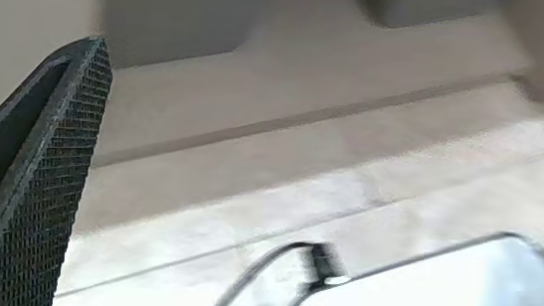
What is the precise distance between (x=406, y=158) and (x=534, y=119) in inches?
10.24

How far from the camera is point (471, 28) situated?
3.501 ft

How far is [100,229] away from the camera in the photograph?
0.814m

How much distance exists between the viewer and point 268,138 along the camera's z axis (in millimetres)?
927

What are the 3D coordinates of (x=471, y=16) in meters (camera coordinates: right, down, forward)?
(0.342, -0.235, 1.070)

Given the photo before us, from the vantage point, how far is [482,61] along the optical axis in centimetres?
104.0

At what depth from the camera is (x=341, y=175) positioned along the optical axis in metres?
0.932

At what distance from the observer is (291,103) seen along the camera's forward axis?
92.2 centimetres

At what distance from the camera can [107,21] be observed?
29.29 inches

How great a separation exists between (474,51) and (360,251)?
0.404 meters

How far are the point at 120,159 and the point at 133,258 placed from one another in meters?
0.125

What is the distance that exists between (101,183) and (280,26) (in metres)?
0.352

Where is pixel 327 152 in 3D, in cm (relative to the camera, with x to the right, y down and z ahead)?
(8.2, -0.3, 94.1)

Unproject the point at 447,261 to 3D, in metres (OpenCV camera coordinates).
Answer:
(0.167, 0.102, 0.619)

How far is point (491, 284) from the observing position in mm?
617

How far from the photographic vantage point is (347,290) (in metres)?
0.592

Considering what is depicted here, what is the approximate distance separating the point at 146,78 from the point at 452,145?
47.5 centimetres

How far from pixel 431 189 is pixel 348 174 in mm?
129
